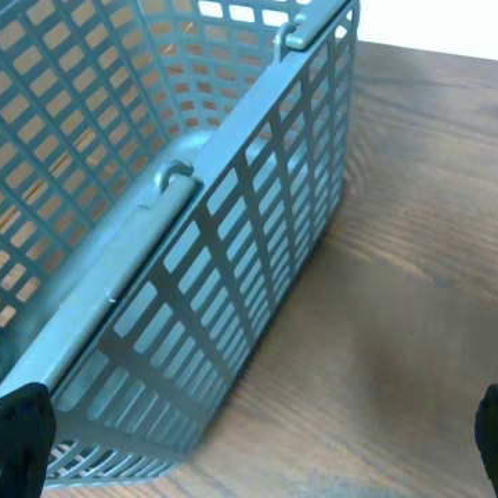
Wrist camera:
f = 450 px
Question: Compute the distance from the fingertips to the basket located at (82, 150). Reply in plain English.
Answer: 0.425 m, roughly.

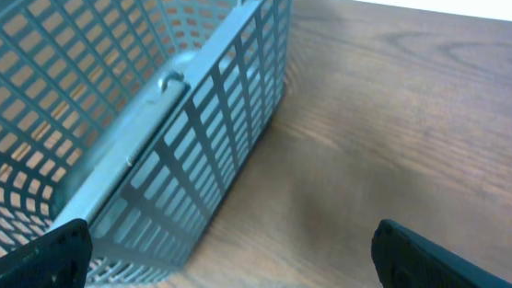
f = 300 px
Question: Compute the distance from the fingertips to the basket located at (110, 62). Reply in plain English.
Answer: 0.424 m, roughly.

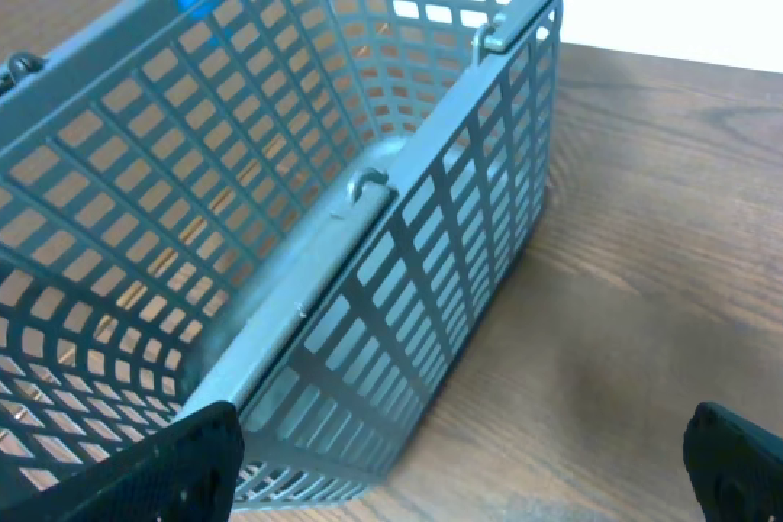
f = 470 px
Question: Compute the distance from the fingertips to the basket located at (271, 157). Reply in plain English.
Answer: 0.424 m, roughly.

